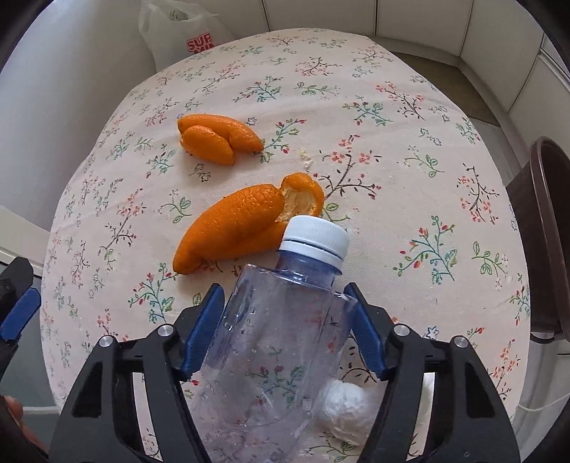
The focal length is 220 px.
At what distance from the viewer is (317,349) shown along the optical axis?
8.4 cm

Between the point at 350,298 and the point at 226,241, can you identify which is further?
the point at 226,241

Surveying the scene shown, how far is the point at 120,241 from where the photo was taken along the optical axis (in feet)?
0.540

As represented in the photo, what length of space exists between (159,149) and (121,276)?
136 millimetres

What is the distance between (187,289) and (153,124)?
21.7cm

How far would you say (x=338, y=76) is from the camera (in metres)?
0.190

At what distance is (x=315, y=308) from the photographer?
0.282 ft

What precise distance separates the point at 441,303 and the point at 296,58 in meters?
0.298

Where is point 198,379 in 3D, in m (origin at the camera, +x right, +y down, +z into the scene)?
(-0.060, 0.101, 0.117)

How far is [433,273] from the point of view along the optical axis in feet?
0.385

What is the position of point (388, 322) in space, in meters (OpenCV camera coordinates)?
(0.043, 0.037, 0.079)

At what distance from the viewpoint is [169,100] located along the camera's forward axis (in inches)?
9.04

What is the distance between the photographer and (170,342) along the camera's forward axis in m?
0.065

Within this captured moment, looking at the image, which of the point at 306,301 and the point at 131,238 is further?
the point at 131,238

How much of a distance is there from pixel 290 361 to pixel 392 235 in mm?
98

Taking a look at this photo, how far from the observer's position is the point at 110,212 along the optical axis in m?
0.180

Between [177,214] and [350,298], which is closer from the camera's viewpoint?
[350,298]
